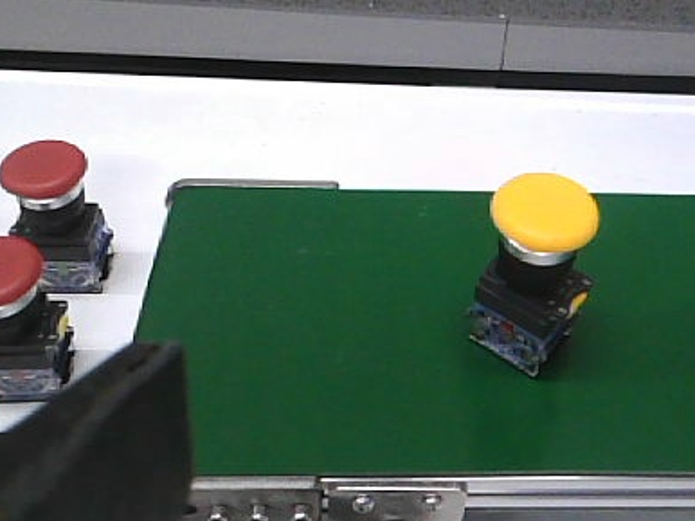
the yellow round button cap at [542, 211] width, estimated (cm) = 3.6
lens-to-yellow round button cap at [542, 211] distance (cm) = 29.7
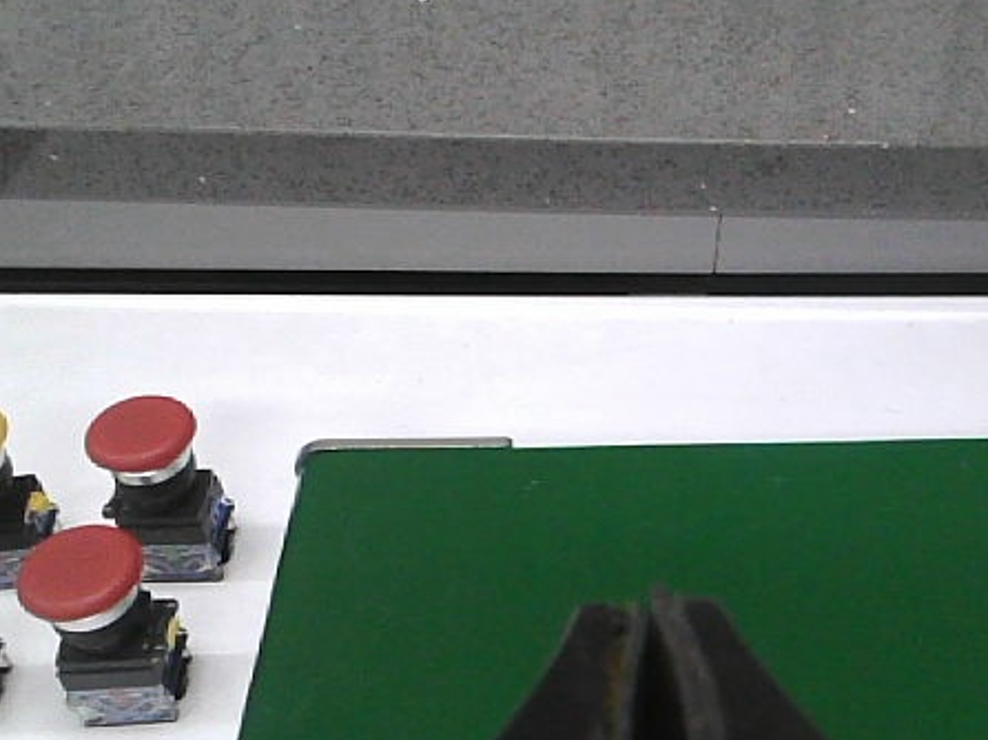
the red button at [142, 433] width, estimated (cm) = 3.7
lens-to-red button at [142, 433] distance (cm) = 40.0
